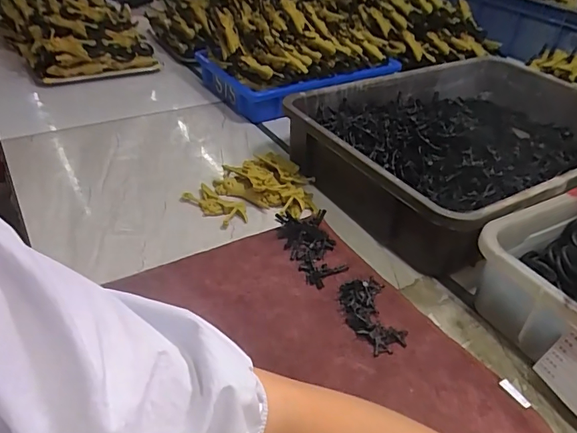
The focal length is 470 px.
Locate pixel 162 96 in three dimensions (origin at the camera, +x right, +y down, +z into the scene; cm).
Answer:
(-25.6, -24.4, 95.6)

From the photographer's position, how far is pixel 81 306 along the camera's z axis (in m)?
0.191

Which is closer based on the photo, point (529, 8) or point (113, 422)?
point (113, 422)

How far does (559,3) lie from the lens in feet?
3.594

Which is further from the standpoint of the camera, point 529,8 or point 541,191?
point 529,8

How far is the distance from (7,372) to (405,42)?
41.57 inches

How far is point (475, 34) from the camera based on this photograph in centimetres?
108.8

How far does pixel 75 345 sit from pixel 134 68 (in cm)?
88.0

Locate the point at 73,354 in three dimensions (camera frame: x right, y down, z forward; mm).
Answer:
(-79, 50, 172)

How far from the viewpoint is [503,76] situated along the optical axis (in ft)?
2.969

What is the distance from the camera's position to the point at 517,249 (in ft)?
1.725

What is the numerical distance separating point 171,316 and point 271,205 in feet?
1.397

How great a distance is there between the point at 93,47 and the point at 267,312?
2.124 ft

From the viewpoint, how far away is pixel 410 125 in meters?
0.698

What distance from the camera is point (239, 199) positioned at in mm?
660

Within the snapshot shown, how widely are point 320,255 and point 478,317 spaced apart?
0.611ft

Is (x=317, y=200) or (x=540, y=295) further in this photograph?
(x=317, y=200)

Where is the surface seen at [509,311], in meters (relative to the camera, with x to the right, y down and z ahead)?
(0.219, 0.094, 0.471)

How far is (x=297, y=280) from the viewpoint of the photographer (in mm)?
535

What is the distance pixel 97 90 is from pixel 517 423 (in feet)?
2.929

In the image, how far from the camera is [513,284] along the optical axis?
0.452 m

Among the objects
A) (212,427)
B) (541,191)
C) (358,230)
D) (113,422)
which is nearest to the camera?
(113,422)

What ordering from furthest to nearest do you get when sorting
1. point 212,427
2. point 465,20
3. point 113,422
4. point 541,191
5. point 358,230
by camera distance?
1. point 465,20
2. point 358,230
3. point 541,191
4. point 212,427
5. point 113,422
